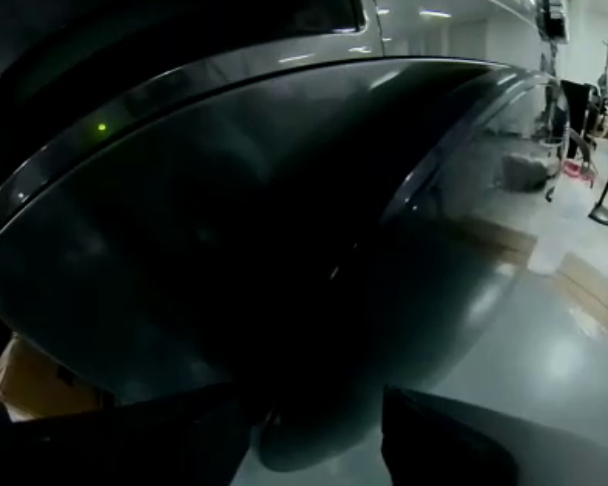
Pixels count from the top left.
What's the distance from my viewpoint to point [508, 340]? (in centimetres)
About 54.1 centimetres
how far away is point [372, 475] from the camera in this shot
(in centimetres)
About 40.1 centimetres
is point [519, 401] closer than 100 centimetres to the camera
Return a boolean.
True
Estimate how far point [503, 363] lies from point [519, 401] in the physical scene. (in centimetres)
About 12.5 centimetres
depth of point [503, 363]
(in centimetres)
About 49.4 centimetres
i need the depth for point [533, 287]
(in centimetres)
About 65.9 centimetres
Work out how far point [503, 367] is from the camera's viewpoint. (in centimetres)
About 48.5 centimetres
